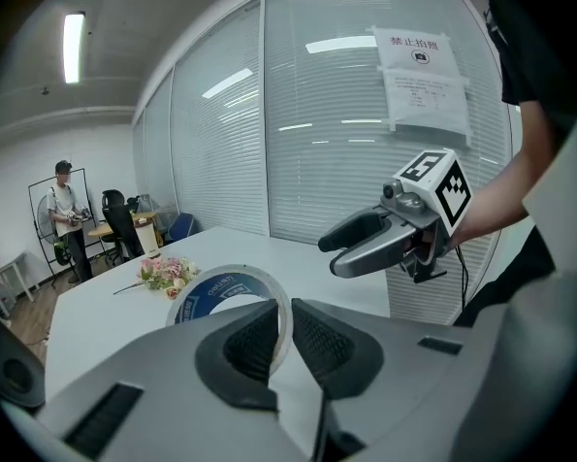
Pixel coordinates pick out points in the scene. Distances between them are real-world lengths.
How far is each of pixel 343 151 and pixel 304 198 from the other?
0.821ft

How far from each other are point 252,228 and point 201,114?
87.7 centimetres

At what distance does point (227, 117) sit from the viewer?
26.11 inches

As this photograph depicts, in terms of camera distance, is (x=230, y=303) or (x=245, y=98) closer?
(x=230, y=303)

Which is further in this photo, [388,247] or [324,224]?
[324,224]

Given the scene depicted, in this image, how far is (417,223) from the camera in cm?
13.3

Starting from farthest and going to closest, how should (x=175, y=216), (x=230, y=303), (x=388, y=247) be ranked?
(x=175, y=216)
(x=230, y=303)
(x=388, y=247)

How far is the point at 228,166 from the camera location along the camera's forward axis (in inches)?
30.17

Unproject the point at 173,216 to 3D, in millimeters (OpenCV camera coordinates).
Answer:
(-1269, -154, 1347)

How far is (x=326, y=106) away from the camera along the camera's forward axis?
1.504 ft

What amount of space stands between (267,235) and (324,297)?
481mm

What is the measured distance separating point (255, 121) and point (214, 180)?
1.480 ft

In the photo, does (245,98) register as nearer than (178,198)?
Yes

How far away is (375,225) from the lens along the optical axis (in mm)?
201

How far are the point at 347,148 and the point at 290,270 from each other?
495mm

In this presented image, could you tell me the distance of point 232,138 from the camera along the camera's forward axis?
2.271 ft

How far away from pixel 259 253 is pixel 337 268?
18.90 inches

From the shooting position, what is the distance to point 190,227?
3.416 ft

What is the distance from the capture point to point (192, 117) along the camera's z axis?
785 mm

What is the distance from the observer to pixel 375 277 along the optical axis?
1.385 feet

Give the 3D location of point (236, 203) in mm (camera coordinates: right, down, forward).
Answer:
(-309, -164, 824)

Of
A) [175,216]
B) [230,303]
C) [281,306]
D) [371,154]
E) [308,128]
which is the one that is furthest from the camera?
[175,216]

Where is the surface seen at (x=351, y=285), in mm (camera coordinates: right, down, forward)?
(185, 160, 398)
